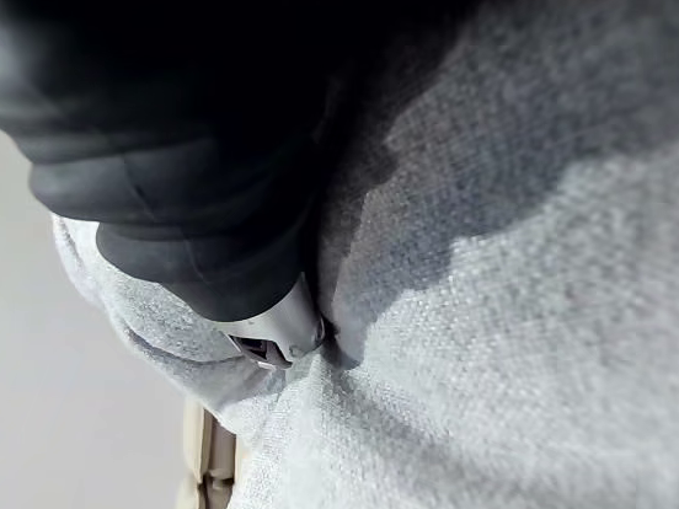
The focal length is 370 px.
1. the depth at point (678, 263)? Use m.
0.050 metres
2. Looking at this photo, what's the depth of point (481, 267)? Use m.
0.065 metres
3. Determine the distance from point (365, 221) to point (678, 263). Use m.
0.043 metres
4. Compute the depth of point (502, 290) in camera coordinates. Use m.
0.064 metres
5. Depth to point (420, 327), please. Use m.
0.072 metres
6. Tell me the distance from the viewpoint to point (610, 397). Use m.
0.056 metres
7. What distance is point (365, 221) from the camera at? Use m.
0.068 metres
